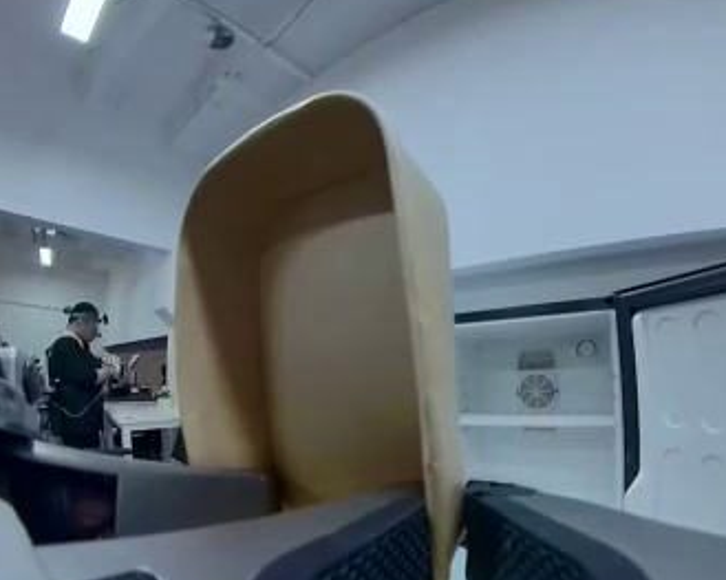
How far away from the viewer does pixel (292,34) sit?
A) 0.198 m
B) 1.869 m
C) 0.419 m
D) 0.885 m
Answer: B
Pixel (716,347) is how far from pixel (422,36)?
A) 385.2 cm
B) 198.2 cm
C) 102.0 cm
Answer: B
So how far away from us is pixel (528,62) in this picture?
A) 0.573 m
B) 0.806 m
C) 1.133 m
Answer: C
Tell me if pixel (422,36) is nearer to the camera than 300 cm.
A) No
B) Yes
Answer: B
